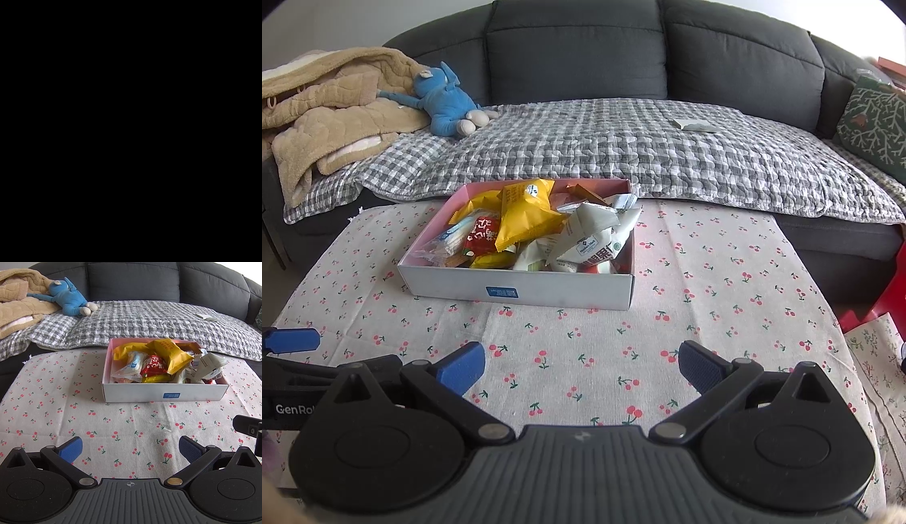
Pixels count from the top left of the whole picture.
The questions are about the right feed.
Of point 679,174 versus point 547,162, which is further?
point 547,162

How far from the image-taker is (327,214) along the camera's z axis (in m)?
0.551

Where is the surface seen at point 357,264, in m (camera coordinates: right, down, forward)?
(-0.350, -0.014, 0.373)

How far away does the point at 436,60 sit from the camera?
0.759m

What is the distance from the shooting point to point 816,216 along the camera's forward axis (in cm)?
39.4

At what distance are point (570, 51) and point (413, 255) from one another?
2.575ft

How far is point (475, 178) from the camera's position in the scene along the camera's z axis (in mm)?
470

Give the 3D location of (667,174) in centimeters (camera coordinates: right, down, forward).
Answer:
(12.9, -15.1, 42.4)

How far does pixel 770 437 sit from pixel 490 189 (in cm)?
45.0

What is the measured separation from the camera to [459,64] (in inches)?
30.15

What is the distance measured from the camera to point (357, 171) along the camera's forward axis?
21.08 inches

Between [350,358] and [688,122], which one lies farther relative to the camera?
[688,122]

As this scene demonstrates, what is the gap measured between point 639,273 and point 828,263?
1.655 feet

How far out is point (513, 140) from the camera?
0.509 meters

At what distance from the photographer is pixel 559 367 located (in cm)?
24.6

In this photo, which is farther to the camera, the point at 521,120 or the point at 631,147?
the point at 521,120

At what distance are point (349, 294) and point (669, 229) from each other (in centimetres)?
45.3

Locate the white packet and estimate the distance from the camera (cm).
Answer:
(592, 237), 25.0 cm
